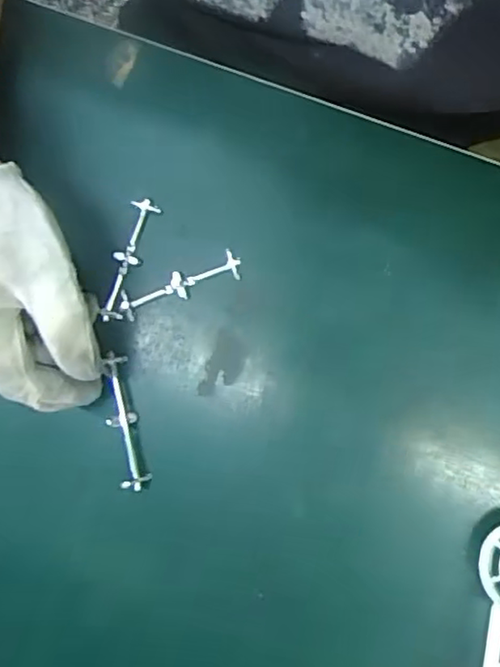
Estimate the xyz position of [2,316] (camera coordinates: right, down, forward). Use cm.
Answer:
(-11.7, -1.1, 31.7)

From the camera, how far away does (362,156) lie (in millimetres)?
366

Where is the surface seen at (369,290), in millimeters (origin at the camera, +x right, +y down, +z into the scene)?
(68, -26, 363)

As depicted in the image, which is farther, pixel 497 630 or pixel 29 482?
pixel 29 482

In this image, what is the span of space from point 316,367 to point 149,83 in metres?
0.20

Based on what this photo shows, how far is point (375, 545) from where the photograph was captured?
353 millimetres

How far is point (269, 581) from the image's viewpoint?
0.35m

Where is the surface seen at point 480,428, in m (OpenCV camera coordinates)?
(0.122, 0.048, 0.346)

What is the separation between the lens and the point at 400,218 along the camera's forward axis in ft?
1.19

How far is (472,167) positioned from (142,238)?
0.647 ft

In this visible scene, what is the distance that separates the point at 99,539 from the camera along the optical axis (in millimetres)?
376

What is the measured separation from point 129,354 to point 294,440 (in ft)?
0.34

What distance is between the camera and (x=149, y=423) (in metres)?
0.37

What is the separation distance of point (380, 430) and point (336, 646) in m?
0.11

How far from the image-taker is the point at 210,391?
1.198ft

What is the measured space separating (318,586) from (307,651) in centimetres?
3.3

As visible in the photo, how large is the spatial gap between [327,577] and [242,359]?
0.389ft

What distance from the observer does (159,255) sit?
0.37 meters

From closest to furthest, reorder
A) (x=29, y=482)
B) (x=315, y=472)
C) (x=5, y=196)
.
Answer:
(x=5, y=196) → (x=315, y=472) → (x=29, y=482)

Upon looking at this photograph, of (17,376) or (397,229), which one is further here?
(397,229)

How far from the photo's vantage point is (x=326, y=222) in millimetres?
367

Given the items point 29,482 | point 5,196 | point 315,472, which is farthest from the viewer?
point 29,482

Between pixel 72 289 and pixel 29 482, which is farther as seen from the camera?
pixel 29 482
